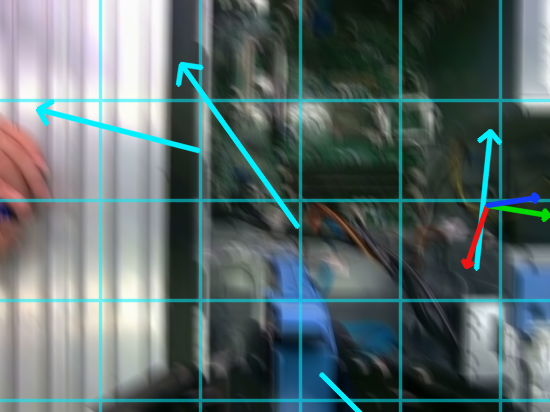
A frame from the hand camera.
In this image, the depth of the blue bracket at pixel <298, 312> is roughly 0.13m.
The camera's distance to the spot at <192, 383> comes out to 0.10m.
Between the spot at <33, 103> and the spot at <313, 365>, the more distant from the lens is the spot at <33, 103>.
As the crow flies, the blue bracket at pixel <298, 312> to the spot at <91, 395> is 0.40m.
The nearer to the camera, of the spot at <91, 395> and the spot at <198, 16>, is the spot at <198, 16>.
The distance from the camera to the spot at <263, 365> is 0.11m.
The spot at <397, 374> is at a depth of 0.12m.
